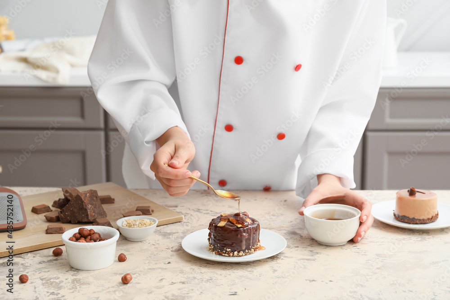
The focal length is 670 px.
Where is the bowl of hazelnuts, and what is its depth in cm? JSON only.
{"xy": [90, 247], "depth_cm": 97.0}
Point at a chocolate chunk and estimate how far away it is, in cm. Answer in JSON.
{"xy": [83, 208], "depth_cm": 115.3}
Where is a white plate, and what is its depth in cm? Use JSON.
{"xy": [202, 243], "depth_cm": 106.5}
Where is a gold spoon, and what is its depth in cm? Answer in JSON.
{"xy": [219, 191], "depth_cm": 119.6}
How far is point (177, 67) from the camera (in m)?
1.348
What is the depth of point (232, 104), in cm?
133.5
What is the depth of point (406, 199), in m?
1.155
